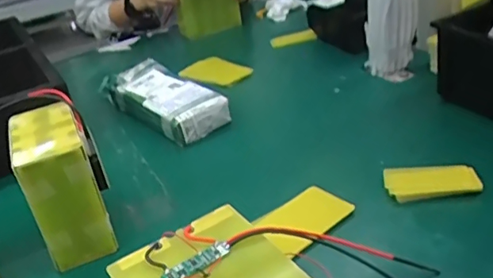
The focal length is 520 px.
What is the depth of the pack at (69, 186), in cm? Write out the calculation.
Endpoints: (36, 108), (88, 262)
Actual size ≈ 19.3 cm
Apparent size = √((88 - 36)² + (262 - 108)²) = 163 px
Depth = focal length × actual size / apparent size = 520 × 19.3 / 163 = 61.6 cm
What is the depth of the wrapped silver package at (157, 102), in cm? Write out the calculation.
Endpoints: (107, 75), (214, 130)
Actual size ≈ 21.2 cm
Apparent size = √((214 - 107)² + (130 - 75)²) = 120 px
Depth = focal length × actual size / apparent size = 520 × 21.2 / 120 = 91.9 cm
